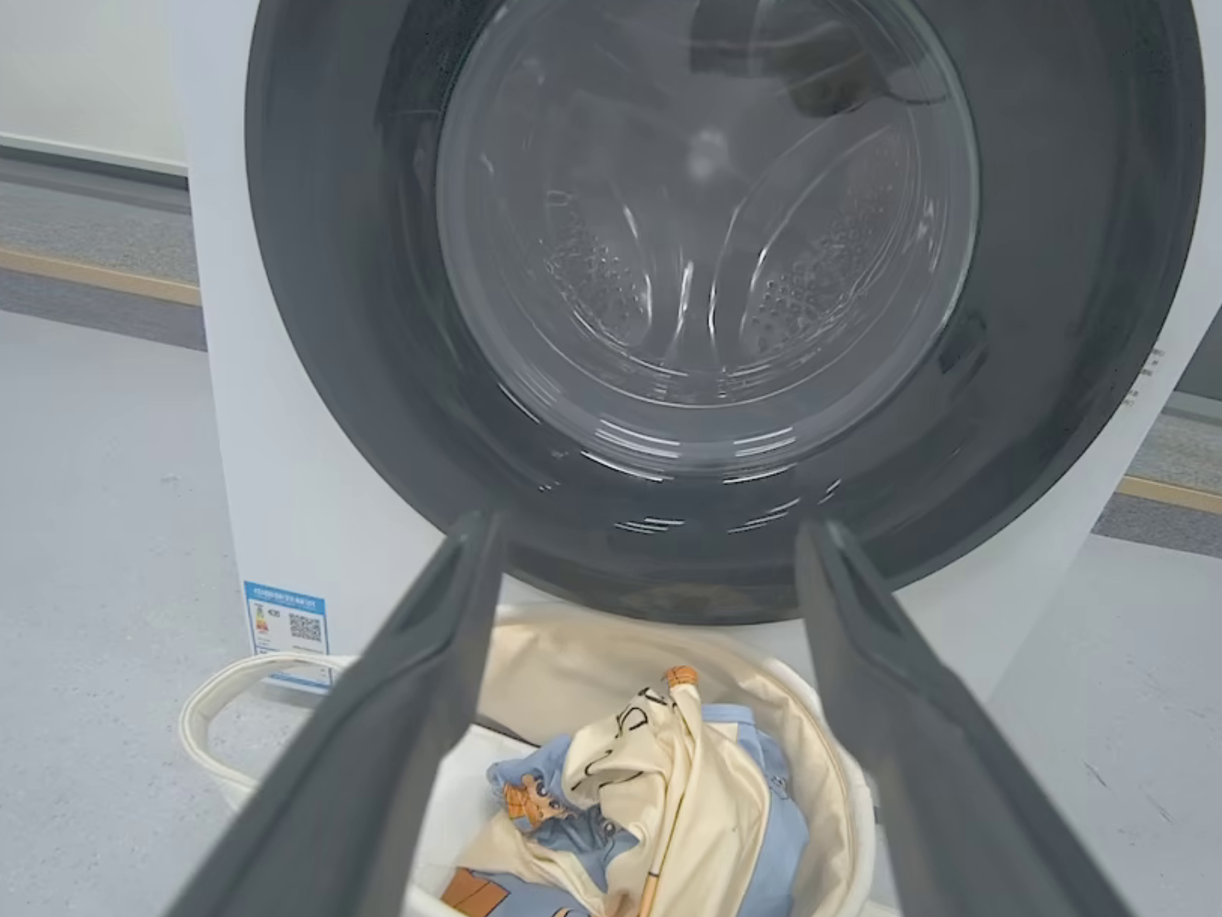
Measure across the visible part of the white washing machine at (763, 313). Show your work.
Actual span: about 62.6 cm
Endpoints: (205, 313), (1213, 313)
Span in the image = 1213 - 205 = 1008 px
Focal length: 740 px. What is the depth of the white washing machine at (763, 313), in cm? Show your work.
Distance = focal length * actual span / span in the image = 740 * 62.6 / 1008 = 46.0 cm
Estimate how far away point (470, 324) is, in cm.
47.7
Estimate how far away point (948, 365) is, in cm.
42.9
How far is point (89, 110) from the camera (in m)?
1.240
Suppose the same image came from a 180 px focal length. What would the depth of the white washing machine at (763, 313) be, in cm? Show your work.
Distance = focal length * actual span / span in the image = 180 * 62.6 / 1008 = 11.2 cm
